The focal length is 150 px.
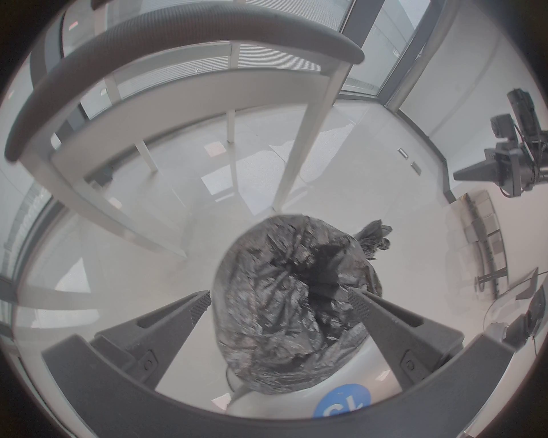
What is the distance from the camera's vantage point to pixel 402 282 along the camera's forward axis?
454 millimetres

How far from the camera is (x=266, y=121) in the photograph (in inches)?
27.53

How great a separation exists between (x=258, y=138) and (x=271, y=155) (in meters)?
0.123

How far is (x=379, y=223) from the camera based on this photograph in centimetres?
32.7

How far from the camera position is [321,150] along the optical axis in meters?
0.664

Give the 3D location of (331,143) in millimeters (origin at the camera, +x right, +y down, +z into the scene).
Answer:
(309, -403, 711)

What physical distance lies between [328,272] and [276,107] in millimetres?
971

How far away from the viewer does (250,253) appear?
0.178m

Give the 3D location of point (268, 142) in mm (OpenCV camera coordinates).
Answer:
(-22, -350, 631)

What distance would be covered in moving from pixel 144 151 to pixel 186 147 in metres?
0.189

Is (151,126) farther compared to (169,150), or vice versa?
(169,150)

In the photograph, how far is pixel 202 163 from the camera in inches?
20.04

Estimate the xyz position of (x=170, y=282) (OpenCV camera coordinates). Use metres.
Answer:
(-0.278, 0.170, 0.329)

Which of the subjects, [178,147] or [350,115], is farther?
[350,115]

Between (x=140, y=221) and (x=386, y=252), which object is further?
(x=386, y=252)

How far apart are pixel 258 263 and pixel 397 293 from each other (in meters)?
0.608

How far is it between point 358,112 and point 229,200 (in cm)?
144.0

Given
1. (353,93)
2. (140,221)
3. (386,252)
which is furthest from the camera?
(353,93)

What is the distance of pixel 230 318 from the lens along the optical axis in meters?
0.140

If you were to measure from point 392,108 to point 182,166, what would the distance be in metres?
2.437

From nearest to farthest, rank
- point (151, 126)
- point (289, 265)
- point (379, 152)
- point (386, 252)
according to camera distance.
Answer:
point (151, 126) < point (289, 265) < point (386, 252) < point (379, 152)

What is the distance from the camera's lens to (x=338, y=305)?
0.181m

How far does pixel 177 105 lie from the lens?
0.097 metres
